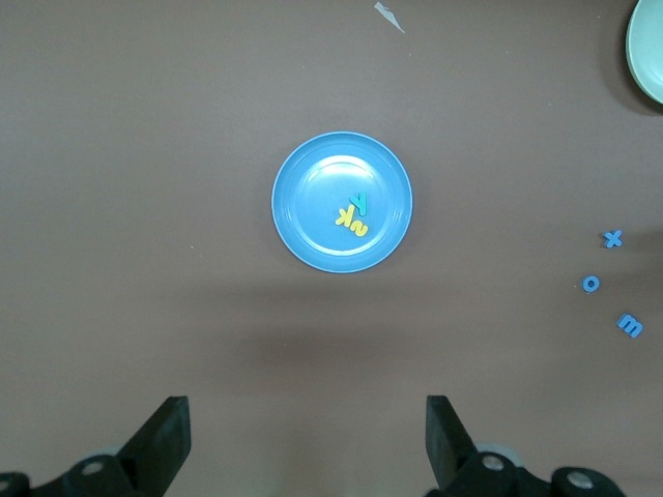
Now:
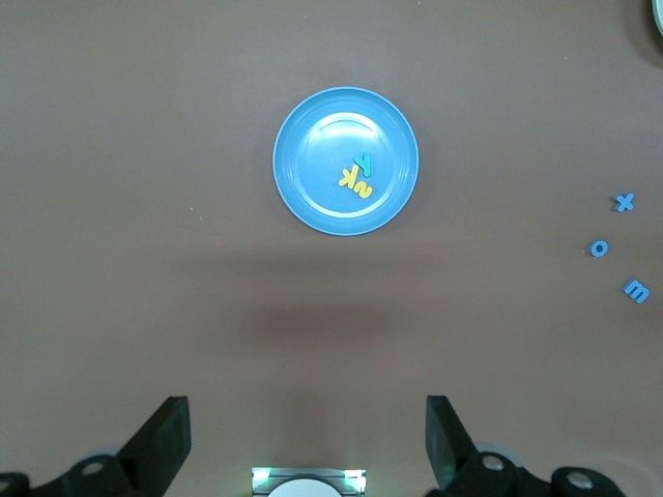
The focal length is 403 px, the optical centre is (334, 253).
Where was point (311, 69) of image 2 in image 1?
[308, 115]
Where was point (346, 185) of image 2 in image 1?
[342, 224]
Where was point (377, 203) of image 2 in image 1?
[373, 241]
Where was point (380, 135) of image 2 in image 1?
[375, 176]
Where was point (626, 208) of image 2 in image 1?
[614, 244]
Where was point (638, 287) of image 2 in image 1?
[631, 321]
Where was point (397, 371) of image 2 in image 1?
[395, 407]
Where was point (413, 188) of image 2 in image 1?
[408, 227]
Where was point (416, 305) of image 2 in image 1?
[413, 341]
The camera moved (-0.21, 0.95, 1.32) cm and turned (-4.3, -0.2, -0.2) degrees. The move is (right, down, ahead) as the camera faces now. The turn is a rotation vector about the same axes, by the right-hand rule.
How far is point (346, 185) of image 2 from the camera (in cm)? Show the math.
In image 1: (342, 224)
Lens distortion: small
Corrected for the turn = (342, 224) rotated by (4.3, 0.2, 0.2) degrees = (344, 193)
Disparity in y = 193 - 185 = 8 px, too small to triangulate
Depth by eye ≈ 56.7 cm
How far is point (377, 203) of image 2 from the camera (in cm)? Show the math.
In image 1: (373, 241)
Lens distortion: small
Corrected for the turn = (373, 241) rotated by (4.3, 0.2, 0.2) degrees = (375, 211)
Disparity in y = 211 - 203 = 8 px, too small to triangulate
Depth by eye ≈ 57.2 cm
